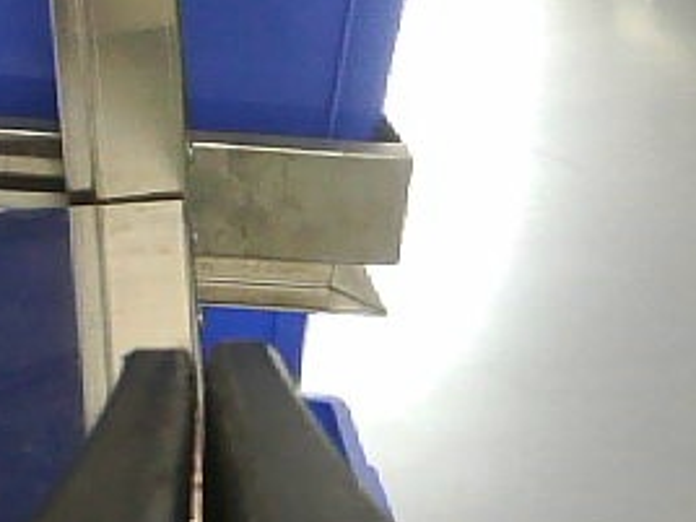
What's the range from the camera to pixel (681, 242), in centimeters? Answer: Approximately 253.2 cm.
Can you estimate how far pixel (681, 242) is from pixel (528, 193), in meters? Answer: Approximately 0.339 m.
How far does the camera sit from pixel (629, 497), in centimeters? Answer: Approximately 182.9 cm.
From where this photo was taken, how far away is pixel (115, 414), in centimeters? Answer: Approximately 10.1 cm.
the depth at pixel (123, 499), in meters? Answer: Approximately 0.090 m.
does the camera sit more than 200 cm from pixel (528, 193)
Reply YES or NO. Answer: YES.
